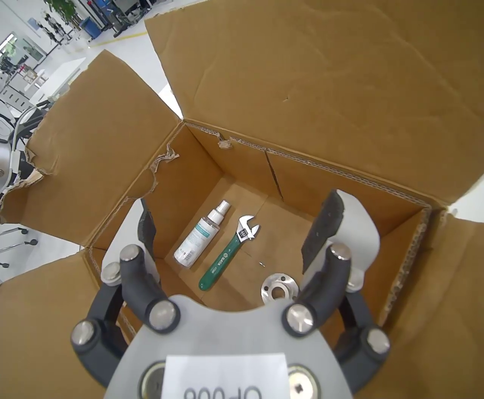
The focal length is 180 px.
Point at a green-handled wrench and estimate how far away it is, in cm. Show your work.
Position in the image: (227, 256)
Endpoints: (207, 290), (254, 216)
Span in the image = sqrt((254 - 207)^2 + (290 - 216)^2) = 88 px
Physical span ≈ 15.2 cm
Distance = focal length * physical span / span in the image = 180 * 15.2 / 88 = 31.1 cm
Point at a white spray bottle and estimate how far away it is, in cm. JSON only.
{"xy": [203, 234], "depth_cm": 31.8}
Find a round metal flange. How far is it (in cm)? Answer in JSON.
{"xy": [277, 288], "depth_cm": 26.0}
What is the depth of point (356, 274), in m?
0.078
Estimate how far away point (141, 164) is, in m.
0.257
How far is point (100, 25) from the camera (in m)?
3.882
